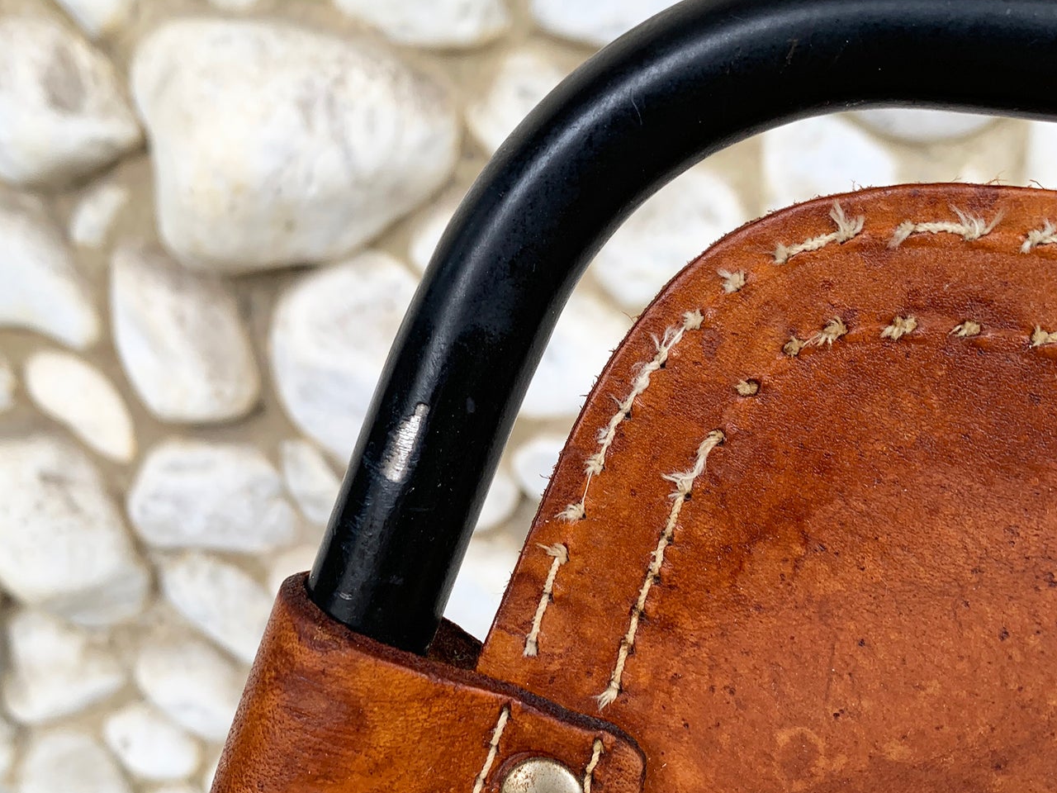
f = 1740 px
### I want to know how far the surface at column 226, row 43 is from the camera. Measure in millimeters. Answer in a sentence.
The scene depth at the surface at column 226, row 43 is 702 millimeters.

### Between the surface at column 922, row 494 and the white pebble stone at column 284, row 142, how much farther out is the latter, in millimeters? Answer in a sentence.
Seen from the camera, the white pebble stone at column 284, row 142 lies further off than the surface at column 922, row 494 by about 319 millimeters.

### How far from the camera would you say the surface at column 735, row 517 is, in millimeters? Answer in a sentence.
From the lens, the surface at column 735, row 517 is about 376 millimeters away.

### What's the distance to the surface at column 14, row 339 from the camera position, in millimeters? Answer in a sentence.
The surface at column 14, row 339 sits 836 millimeters from the camera.

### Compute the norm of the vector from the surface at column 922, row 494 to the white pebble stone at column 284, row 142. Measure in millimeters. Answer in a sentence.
From the surface at column 922, row 494 to the white pebble stone at column 284, row 142 it is 383 millimeters.

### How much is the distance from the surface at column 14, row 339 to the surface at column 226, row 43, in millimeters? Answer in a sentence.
The surface at column 226, row 43 lies at a distance from the surface at column 14, row 339 of about 213 millimeters.

